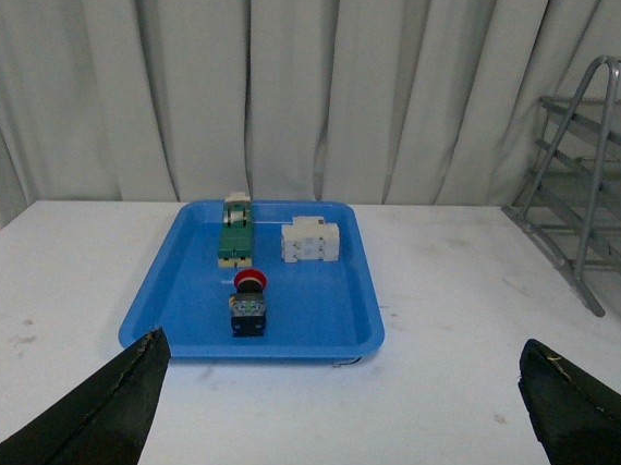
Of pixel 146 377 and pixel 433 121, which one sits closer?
pixel 146 377

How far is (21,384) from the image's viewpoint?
0.39 metres

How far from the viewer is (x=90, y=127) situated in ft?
2.17

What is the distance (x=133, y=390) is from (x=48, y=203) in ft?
2.53

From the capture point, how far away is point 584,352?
0.47 metres

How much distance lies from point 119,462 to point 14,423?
0.38 m

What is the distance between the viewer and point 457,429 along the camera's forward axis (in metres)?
0.37

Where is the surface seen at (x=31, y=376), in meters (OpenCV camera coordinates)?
(-0.269, 0.138, 0.403)

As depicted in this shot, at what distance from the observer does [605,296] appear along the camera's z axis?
21.43 inches

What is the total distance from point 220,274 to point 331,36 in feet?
1.16

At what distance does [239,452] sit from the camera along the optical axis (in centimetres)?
34.5

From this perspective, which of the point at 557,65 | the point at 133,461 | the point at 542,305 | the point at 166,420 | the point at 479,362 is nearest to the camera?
the point at 133,461

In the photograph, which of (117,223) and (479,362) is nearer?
(479,362)

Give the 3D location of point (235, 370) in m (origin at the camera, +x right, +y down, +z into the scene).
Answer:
(-0.074, 0.136, 0.422)

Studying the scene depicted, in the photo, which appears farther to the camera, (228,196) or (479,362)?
(228,196)

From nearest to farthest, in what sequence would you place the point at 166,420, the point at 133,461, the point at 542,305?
the point at 133,461, the point at 166,420, the point at 542,305

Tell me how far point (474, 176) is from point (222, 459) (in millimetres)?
561

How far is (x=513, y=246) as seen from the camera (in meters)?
0.65

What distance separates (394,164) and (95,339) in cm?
49.3

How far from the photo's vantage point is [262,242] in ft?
2.09

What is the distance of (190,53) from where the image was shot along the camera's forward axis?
1.946 ft

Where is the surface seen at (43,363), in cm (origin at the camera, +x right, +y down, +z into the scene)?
(-26.6, 13.0, 41.8)
